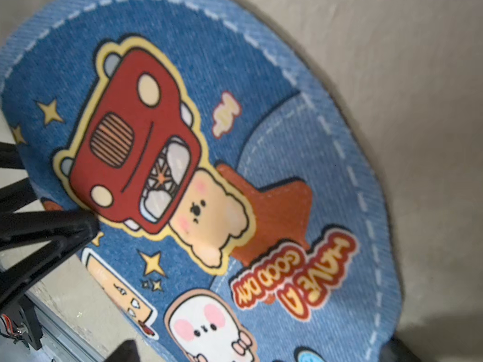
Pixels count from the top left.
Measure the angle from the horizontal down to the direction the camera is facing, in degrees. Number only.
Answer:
47
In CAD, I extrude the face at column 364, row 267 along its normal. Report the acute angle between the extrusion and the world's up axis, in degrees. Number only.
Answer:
4
